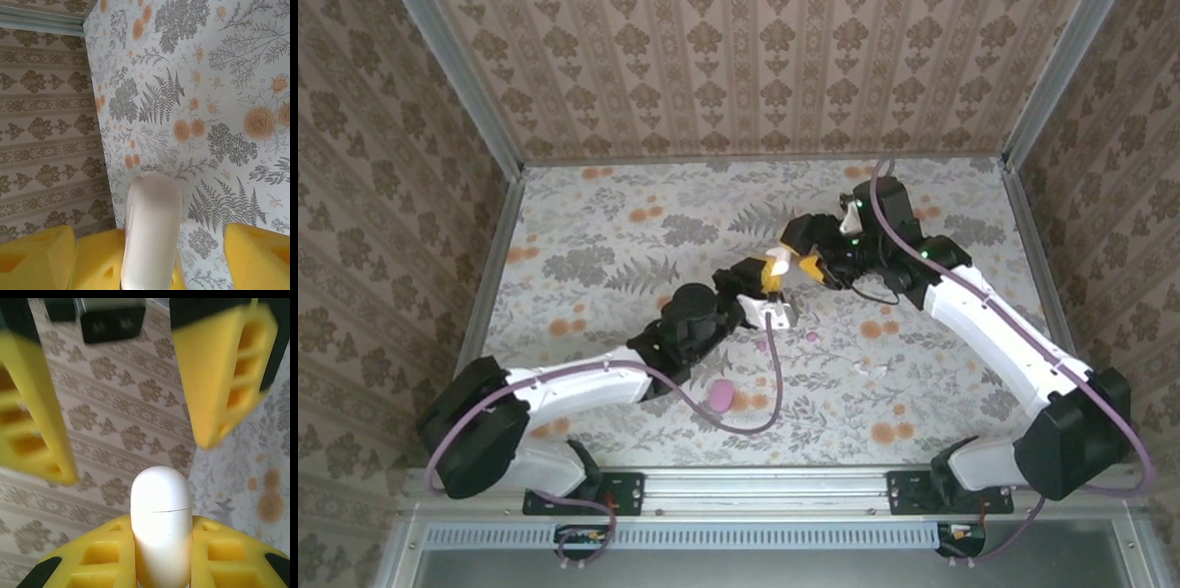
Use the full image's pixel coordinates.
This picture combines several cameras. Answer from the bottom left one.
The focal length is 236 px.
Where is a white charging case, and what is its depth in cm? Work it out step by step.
Location: (161, 528)
Opposite edges: (132, 526), (192, 526)
Size in the image = 192 - 132 = 60 px
Physical size ≈ 1.9 cm
Distance = focal length · physical size / size in the image = 236 · 1.9 / 60 = 7.5 cm
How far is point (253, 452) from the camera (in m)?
0.410
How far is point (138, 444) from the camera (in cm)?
60.7
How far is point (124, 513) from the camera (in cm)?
56.9
